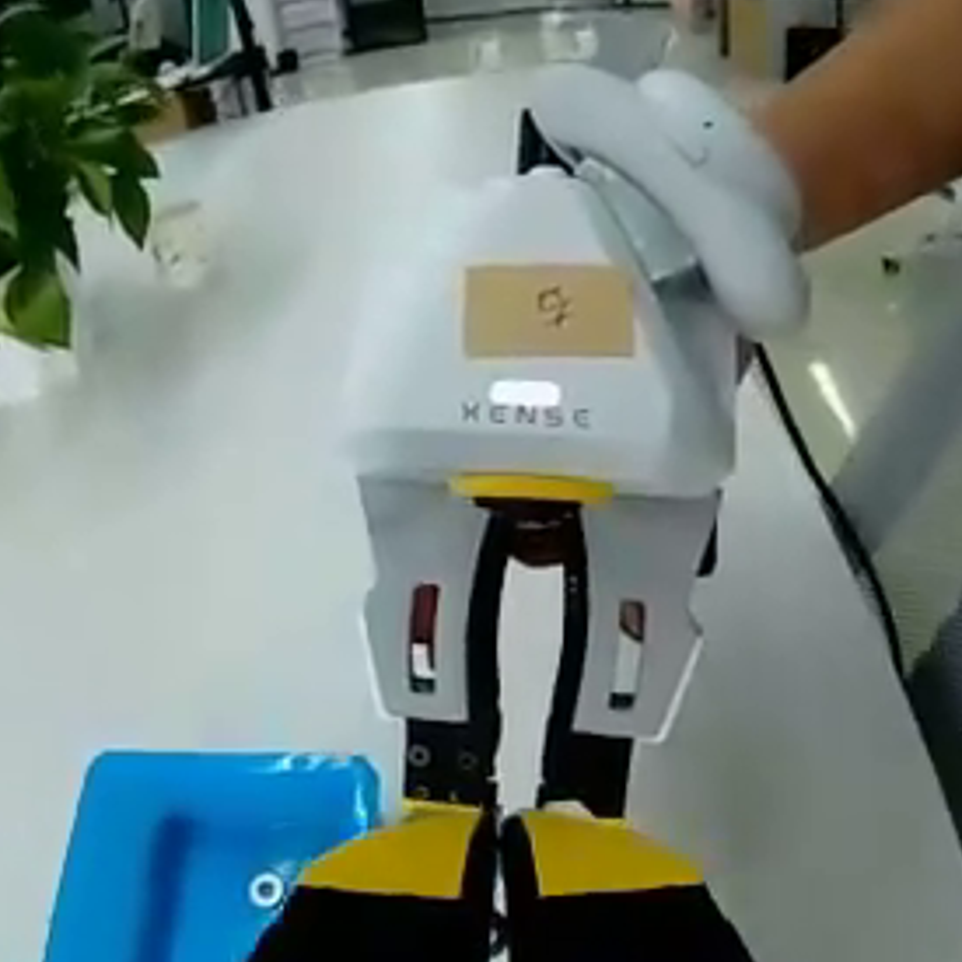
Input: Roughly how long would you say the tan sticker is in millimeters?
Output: Approx. 25 mm.
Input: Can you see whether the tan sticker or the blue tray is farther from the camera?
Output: The blue tray.
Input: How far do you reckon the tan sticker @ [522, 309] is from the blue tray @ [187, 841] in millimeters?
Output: Approx. 278 mm.
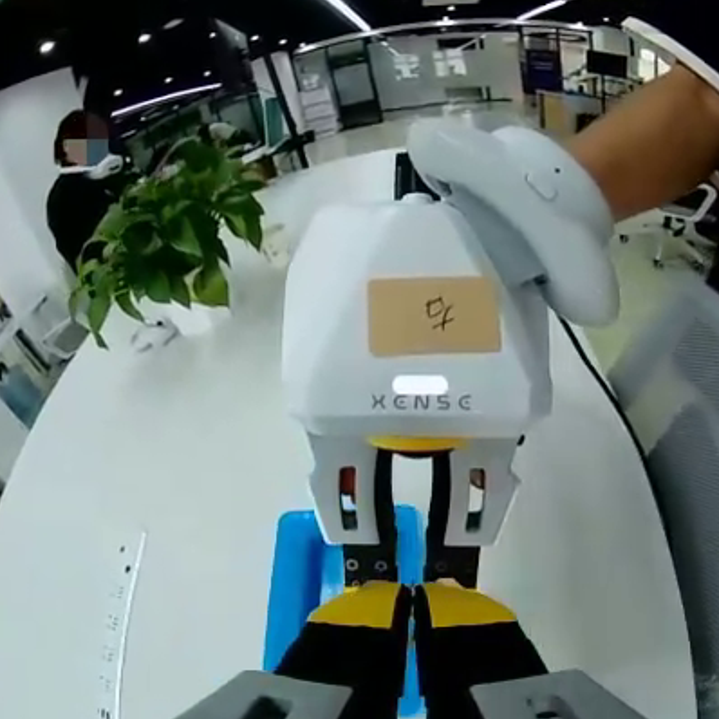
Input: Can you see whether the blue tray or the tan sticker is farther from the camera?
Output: The blue tray.
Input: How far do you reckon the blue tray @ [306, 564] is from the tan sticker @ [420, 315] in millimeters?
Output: Approx. 313 mm.
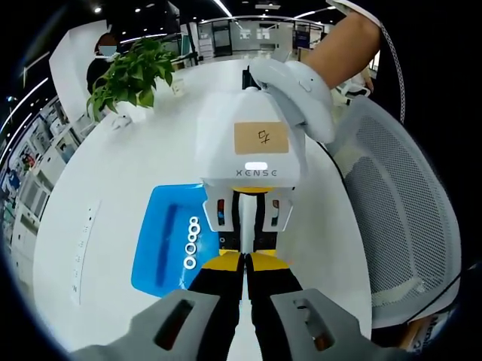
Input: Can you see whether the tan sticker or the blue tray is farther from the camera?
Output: The blue tray.
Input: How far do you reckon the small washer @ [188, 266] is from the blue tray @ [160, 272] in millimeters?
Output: Approx. 52 mm.
